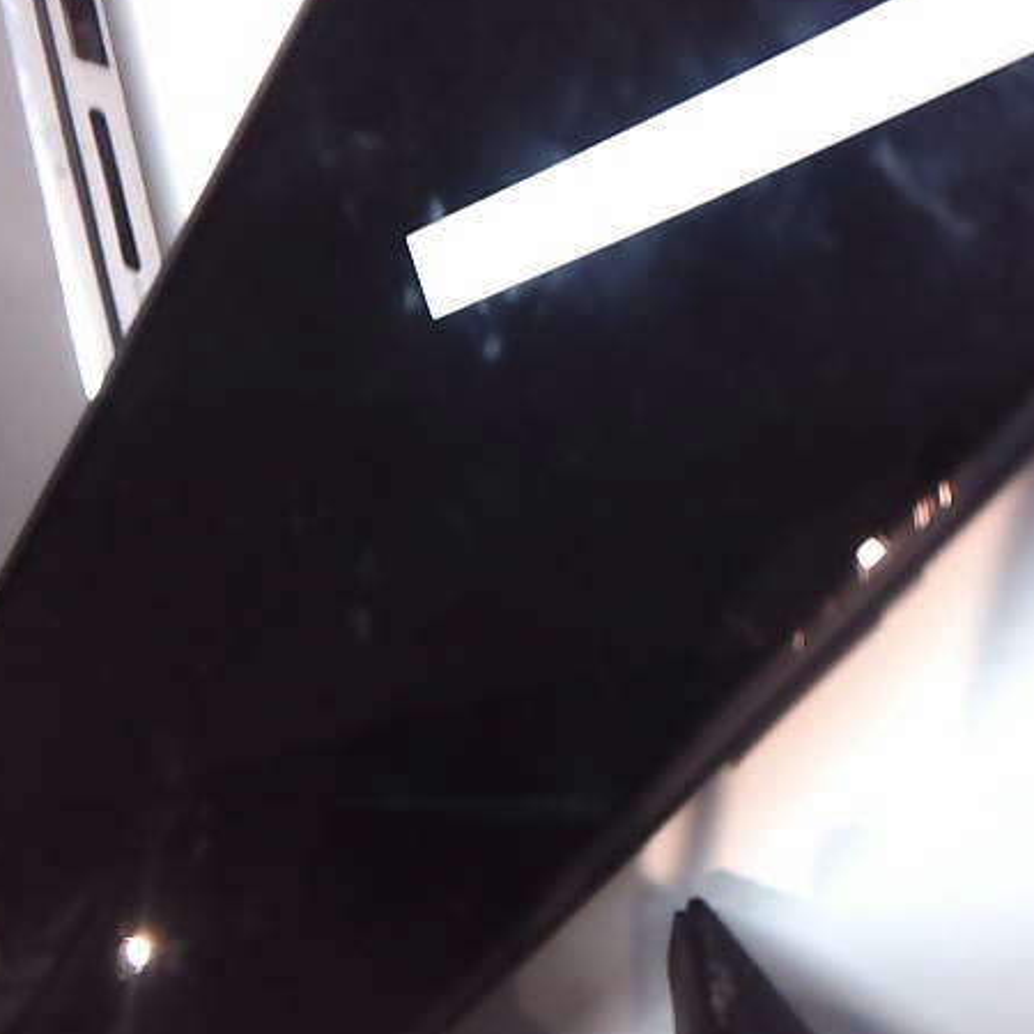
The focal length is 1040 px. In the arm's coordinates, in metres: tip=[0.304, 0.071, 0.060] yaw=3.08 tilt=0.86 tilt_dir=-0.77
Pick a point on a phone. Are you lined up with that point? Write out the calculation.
Phone: pixel (419, 568)
Going straight down, the gripper lands at: (451, 916)
Offset right in the image: about -0.004 m
Offset up in the image: about 0.034 m
Image right, in the arm's axes = (cos(yaw), sin(yaw)) = (cos(3.08), sin(3.08)) = (-0.998, 0.062)
Image up, in the arm's axes = (-sin(yaw), cos(yaw)) = (-0.062, -0.998)
Move = offset right * image right + offset up * image up = -0.004 * (-0.998, 0.062) + 0.034 * (-0.062, -0.998) = (0.002, -0.034) m
Goal = tip + move = (0.304, 0.071) + (0.002, -0.034) = (0.306, 0.037) m
Distance to move = sqrt(0.002^2 + (-0.034)^2) = 0.034 m
Lined up (within 0.02 m)? 0.034 >= 0.02, so no
